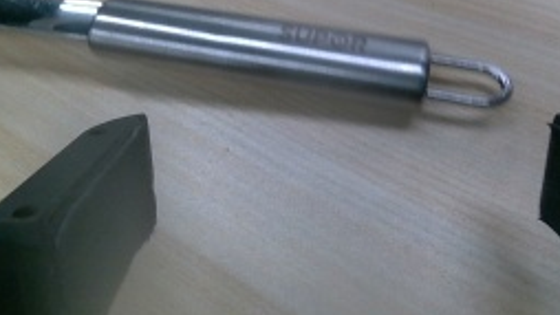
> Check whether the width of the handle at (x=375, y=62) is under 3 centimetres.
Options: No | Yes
Yes
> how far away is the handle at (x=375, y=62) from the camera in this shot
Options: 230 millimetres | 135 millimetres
135 millimetres
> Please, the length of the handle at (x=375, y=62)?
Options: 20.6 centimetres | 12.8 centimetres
12.8 centimetres
